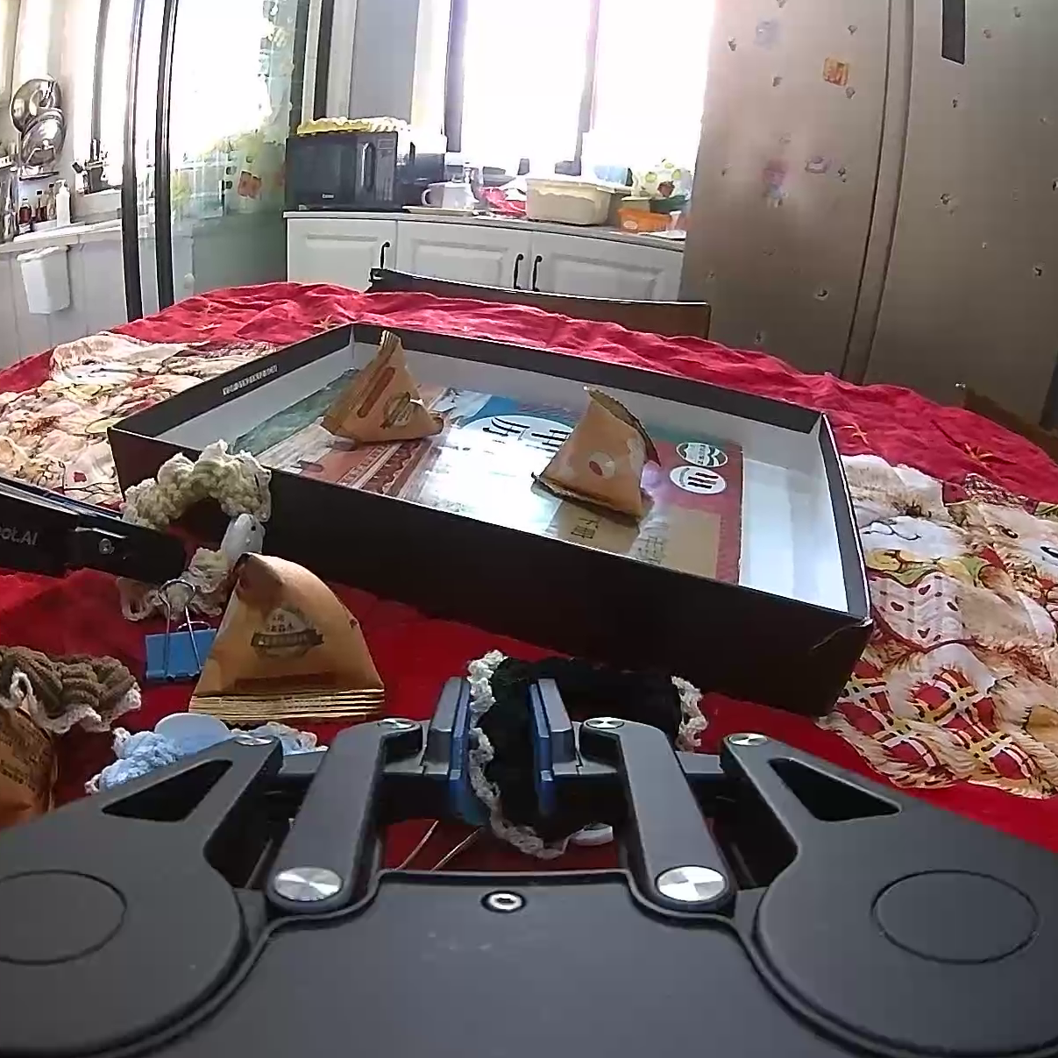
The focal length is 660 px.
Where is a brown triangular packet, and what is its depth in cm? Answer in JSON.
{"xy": [381, 408], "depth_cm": 32.9}
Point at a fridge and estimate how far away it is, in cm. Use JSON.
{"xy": [892, 163], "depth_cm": 100.9}
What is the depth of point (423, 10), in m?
1.799
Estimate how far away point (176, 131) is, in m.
1.525
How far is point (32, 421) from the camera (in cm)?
36.4
